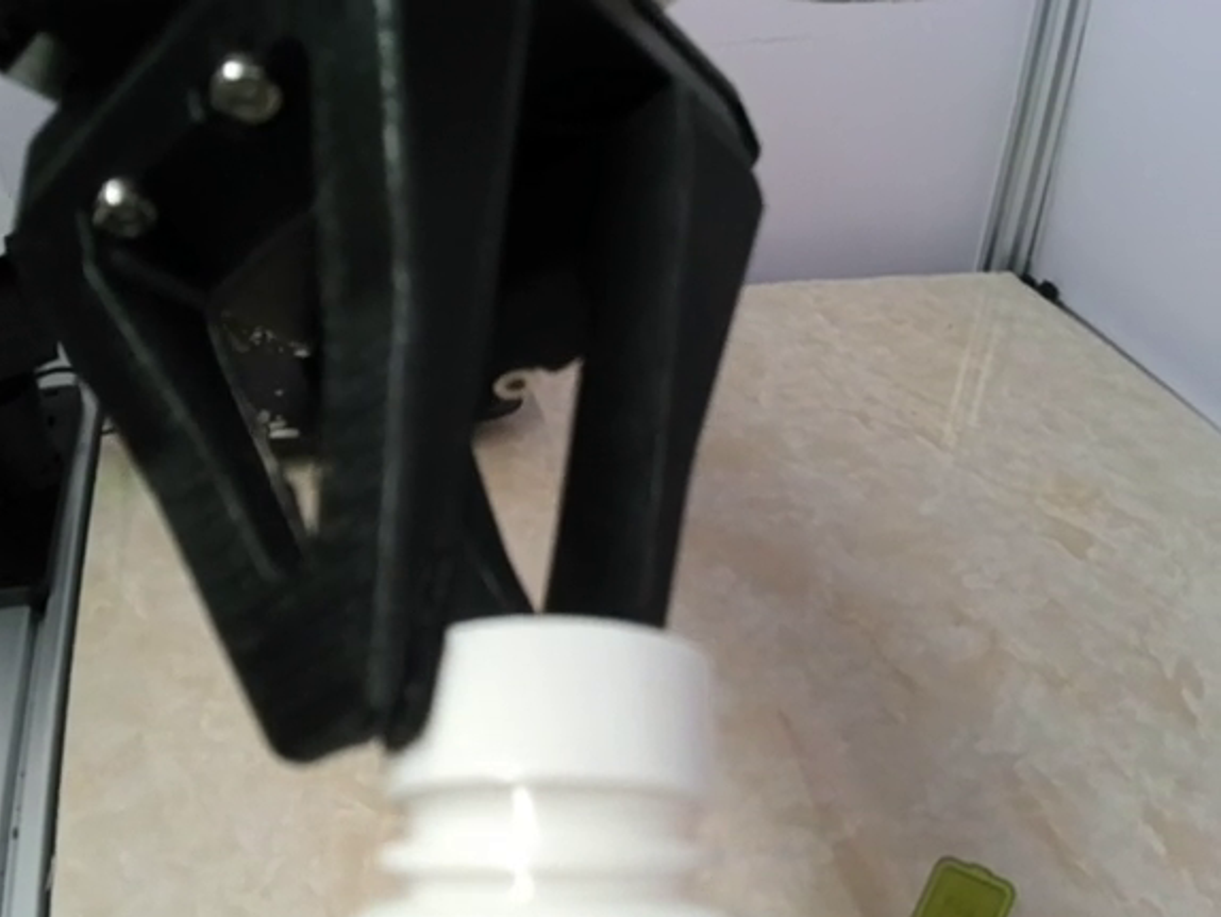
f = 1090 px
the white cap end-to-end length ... 0.02 m.
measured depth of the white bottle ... 0.08 m.
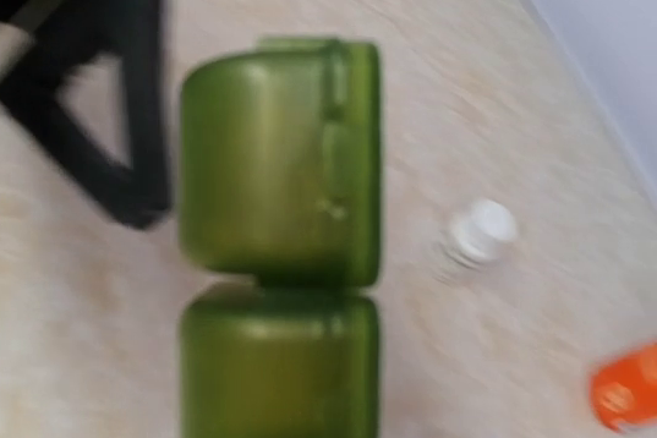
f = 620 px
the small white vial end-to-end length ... 0.06 m.
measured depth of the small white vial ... 0.36 m.
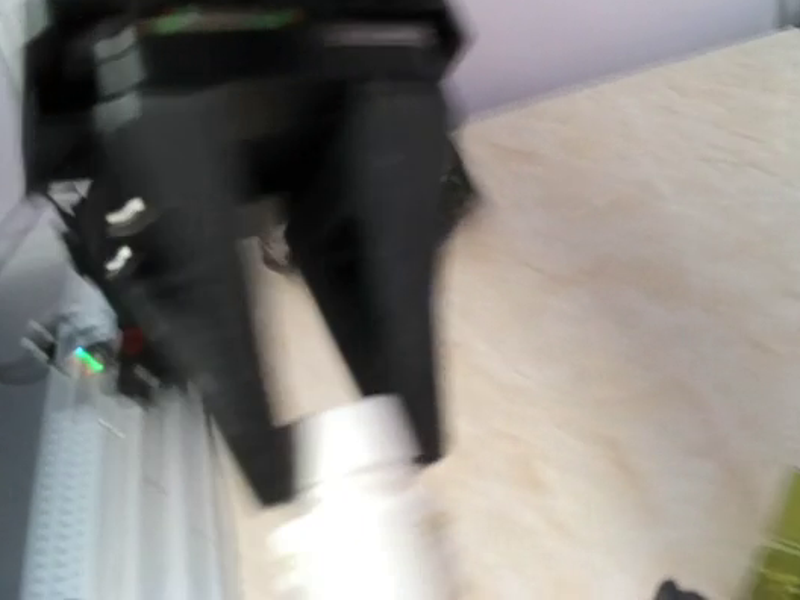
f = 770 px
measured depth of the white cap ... 0.14 m.
